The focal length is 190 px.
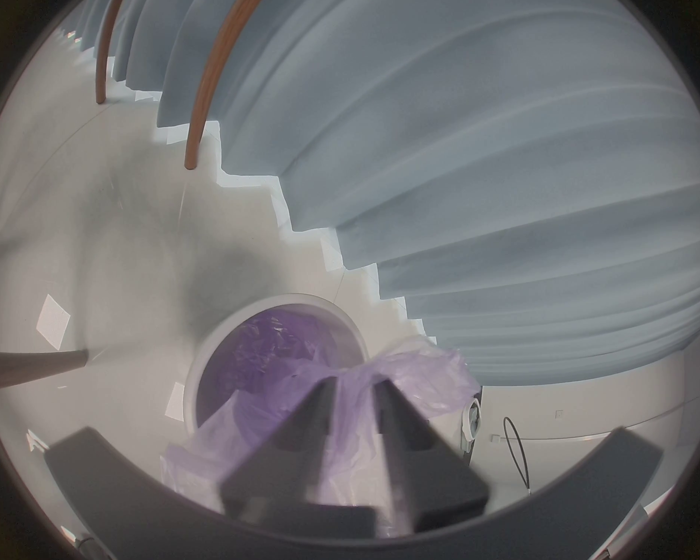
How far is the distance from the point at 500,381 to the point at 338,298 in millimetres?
1818

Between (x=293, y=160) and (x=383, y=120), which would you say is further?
(x=293, y=160)

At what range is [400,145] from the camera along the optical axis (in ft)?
0.78

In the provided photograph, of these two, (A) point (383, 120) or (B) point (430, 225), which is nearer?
(A) point (383, 120)

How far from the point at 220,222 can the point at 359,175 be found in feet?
0.99

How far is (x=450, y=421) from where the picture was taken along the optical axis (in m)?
1.15

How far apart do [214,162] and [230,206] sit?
12.2 centimetres

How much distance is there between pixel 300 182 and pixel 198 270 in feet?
0.92

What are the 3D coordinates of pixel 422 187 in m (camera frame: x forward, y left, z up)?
(0.349, -0.146, 0.185)

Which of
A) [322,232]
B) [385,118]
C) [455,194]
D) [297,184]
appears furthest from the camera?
[322,232]

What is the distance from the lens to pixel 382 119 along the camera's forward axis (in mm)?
239

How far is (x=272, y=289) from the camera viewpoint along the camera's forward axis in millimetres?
426

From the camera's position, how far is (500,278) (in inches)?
15.29

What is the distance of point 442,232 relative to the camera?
1.144 ft

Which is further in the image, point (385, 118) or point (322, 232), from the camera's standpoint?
point (322, 232)

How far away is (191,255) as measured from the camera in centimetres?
30.5

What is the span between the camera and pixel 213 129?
34.1 cm

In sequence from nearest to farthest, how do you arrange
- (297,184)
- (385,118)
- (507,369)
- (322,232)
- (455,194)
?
(385,118), (455,194), (297,184), (322,232), (507,369)

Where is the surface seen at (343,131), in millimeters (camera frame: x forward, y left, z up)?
(291, 12, 264)

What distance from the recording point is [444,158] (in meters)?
0.25

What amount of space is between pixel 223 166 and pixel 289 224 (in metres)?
0.21

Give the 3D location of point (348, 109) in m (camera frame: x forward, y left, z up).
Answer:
(0.267, 0.002, 0.298)

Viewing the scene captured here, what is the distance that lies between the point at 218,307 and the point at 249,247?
14.6 centimetres
